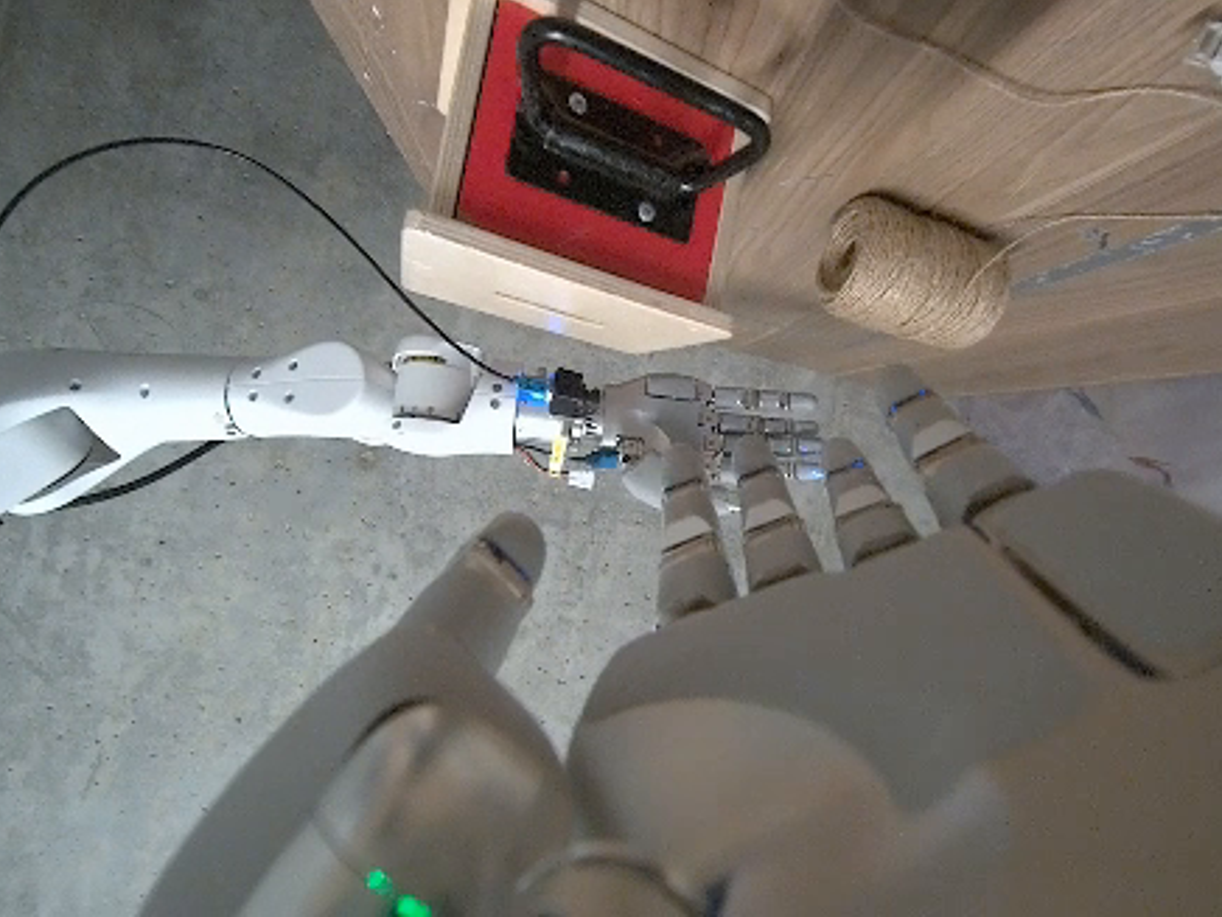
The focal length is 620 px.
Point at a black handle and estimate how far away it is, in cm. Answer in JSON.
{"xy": [578, 144], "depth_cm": 27.1}
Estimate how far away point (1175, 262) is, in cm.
38.8
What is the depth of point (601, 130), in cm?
27.7
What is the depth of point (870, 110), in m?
0.30
